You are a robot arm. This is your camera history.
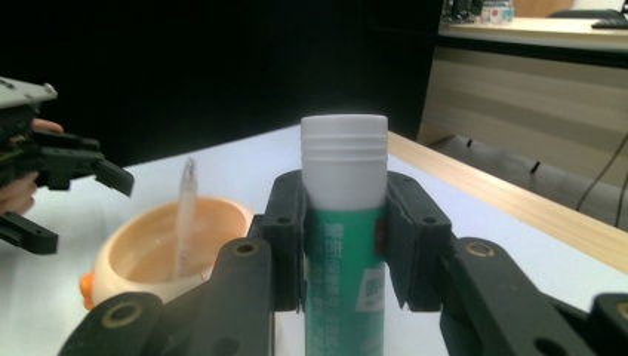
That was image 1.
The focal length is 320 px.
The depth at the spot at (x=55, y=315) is 10.3 in.
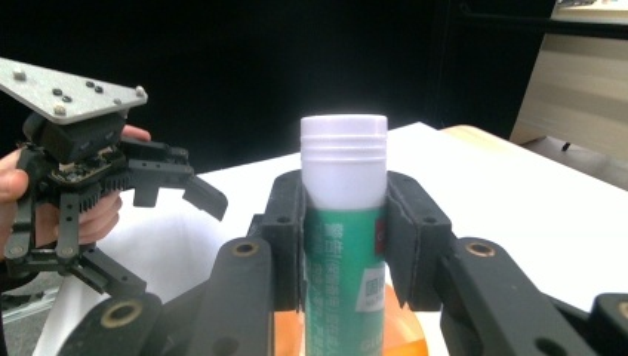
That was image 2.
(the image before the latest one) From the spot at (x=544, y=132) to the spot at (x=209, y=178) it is 53.8 in.
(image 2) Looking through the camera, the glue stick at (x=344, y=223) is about 3.4 in away.
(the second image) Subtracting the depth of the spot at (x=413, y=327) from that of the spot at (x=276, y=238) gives -2.2 in.
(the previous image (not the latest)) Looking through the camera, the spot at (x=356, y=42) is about 44.6 in away.
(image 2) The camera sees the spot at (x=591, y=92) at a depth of 48.8 in.
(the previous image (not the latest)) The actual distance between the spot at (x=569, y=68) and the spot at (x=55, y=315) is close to 60.9 in.
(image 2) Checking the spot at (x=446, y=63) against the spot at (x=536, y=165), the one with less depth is the spot at (x=536, y=165).
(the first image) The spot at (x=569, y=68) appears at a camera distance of 45.9 in.
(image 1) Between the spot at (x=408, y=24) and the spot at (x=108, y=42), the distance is 38.6 in.
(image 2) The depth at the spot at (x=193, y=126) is 31.6 in.
